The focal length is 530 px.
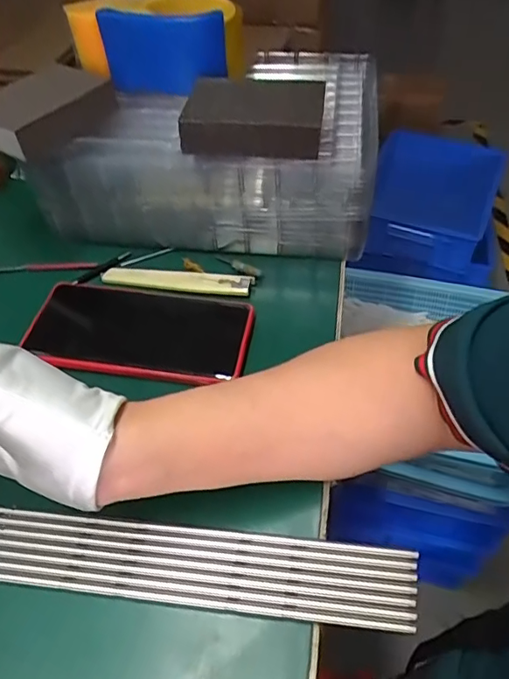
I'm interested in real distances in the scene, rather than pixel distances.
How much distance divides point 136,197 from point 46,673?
1.054 ft

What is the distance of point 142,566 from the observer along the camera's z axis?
0.291 meters

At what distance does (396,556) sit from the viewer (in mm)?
288

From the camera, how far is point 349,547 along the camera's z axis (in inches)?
11.53

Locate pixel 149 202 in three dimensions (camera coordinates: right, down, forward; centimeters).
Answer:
(-8.5, -11.0, 42.2)

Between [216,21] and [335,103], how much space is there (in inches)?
4.46

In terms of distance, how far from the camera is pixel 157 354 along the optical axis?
0.584 metres

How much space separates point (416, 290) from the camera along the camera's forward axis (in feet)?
2.701

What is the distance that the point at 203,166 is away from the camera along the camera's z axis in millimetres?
396

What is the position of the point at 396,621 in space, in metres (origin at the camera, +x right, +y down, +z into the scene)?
(0.072, 0.143, 0.267)

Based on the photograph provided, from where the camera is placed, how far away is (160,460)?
0.263 meters

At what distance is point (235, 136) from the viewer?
0.367 metres

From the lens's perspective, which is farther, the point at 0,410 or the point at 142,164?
the point at 142,164

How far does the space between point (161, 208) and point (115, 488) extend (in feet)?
0.803

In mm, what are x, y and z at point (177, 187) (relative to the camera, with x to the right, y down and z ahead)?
(-61, -119, 412)

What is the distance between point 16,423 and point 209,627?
0.145 m

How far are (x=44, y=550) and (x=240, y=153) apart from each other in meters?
0.289

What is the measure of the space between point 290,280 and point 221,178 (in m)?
0.103

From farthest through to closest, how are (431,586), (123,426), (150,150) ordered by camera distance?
(431,586), (150,150), (123,426)

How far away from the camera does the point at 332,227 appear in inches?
16.65

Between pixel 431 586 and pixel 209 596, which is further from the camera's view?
pixel 431 586

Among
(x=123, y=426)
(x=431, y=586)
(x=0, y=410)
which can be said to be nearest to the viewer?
(x=0, y=410)

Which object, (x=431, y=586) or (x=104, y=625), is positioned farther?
(x=431, y=586)
